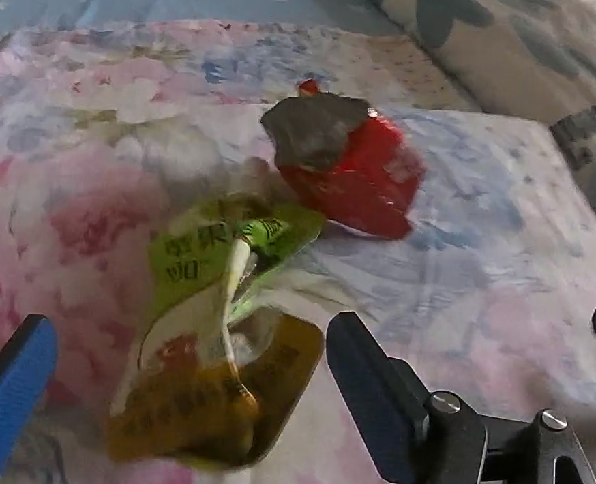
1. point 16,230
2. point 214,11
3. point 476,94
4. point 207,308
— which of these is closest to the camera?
point 207,308

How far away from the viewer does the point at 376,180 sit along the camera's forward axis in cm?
17.7

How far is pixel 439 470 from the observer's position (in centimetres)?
6.4

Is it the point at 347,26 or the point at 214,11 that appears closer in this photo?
the point at 214,11

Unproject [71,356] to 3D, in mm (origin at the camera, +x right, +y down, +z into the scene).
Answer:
(-84, 46, 141)

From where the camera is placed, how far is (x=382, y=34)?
22.87 inches

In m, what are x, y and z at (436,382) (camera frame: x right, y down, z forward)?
(0.062, 0.060, 0.169)

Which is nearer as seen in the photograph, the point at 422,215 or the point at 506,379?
the point at 506,379

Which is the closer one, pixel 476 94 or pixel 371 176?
pixel 371 176

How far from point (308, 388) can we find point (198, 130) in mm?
155

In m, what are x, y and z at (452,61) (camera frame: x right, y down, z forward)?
(0.220, -0.229, 0.503)

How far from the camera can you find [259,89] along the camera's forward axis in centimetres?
39.6

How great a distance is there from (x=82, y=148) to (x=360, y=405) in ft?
0.641

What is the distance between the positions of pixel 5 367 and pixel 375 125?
14.6cm

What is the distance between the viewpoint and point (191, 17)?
0.500 metres

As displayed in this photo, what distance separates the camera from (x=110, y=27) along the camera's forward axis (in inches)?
17.10

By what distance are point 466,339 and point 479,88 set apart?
39.3 cm

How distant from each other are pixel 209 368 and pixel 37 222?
0.125 m

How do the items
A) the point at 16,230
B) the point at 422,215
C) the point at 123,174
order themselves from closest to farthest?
the point at 16,230, the point at 123,174, the point at 422,215

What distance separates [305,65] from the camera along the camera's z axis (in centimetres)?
45.5

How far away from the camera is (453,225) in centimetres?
22.9

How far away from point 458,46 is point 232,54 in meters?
0.304

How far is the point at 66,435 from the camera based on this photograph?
12.2cm
